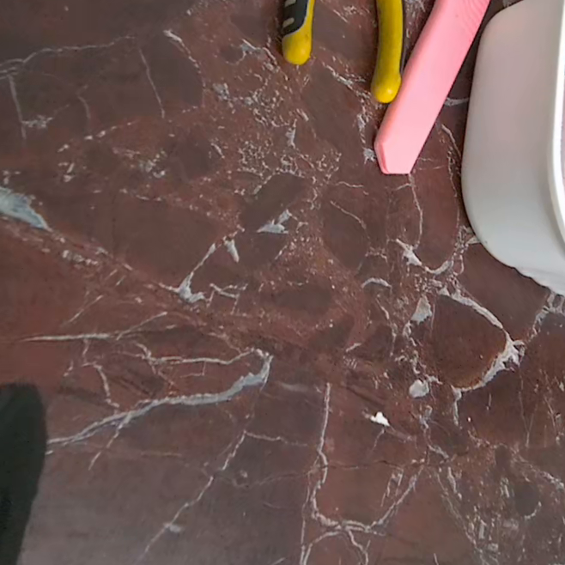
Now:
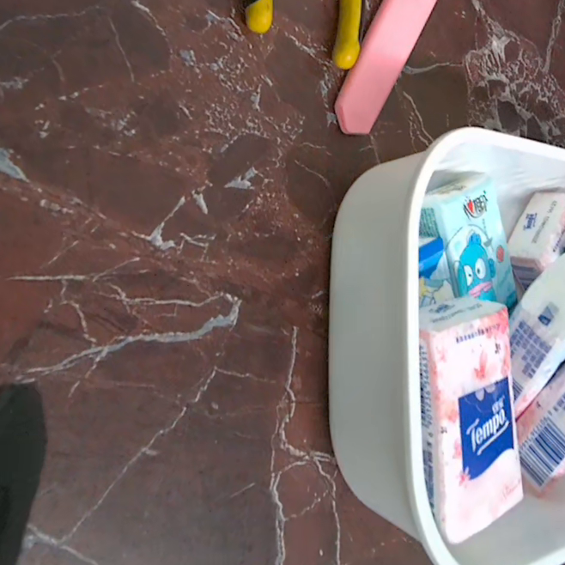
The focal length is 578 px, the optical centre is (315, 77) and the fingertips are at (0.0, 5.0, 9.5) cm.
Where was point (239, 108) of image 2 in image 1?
[273, 146]
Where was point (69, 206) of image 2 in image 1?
[93, 257]
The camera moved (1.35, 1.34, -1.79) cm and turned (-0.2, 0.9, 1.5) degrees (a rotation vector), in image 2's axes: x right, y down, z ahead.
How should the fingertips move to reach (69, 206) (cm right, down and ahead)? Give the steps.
In image 1: (93, 257)
Lens distortion: small
Without the rotation = (93, 257) rotated by (0.2, -0.9, -1.5) degrees = (88, 262)
Parallax in y = 262 - 206 = 56 px
Pixels from centre = 262 - 77 = 185 px
Depth = (focal length · move down - pixels from centre · move ahead) / parallax = (578 · 1.34 - 185 · (-1.79)) / 56 = (774.52 - (-331.15)) / 56 = 1105.67 / 56 = 19.7 cm
Right of the camera ≈ -8.4 cm
Down from the camera ≈ 4.1 cm
Offset = (right, down, depth) - fingertips = (-8.4, 4.1, 19.7) - (0.0, 5.0, 9.5) = (-8.4, -0.9, 10.2) cm
If I closed now, would that point be between the fingertips? no
